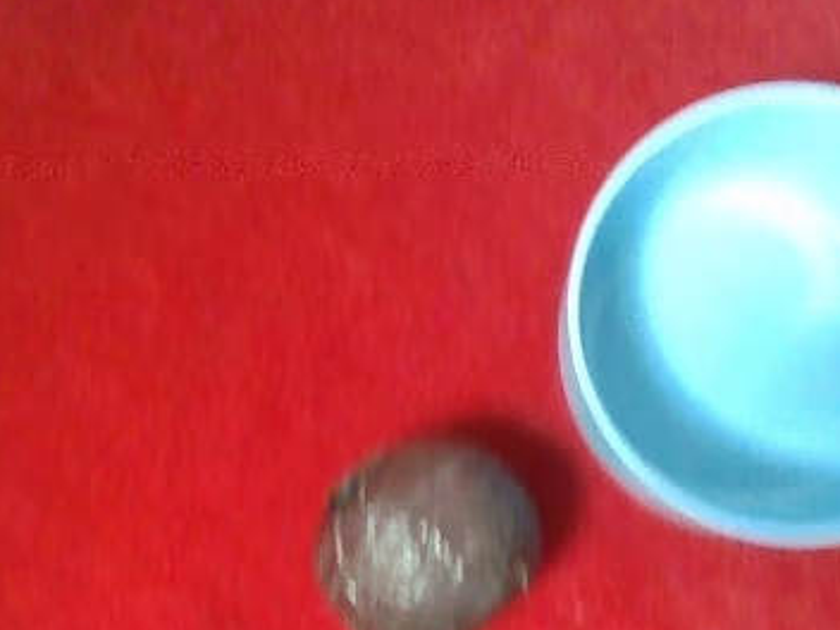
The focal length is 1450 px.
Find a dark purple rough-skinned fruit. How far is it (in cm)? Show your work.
Position in the image: (430, 526)
Edge pixels: (339, 615), (508, 471)
Size in the image = √((508 - 339)² + (615 - 471)²) = 222 px
Real size ≈ 5.7 cm
Distance = focal length × real size / size in the image = 1450 × 5.7 / 222 = 37.2 cm
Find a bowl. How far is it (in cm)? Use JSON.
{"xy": [795, 304], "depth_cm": 41.3}
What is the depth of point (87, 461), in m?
0.41
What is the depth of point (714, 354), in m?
0.41
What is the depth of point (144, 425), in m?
0.41
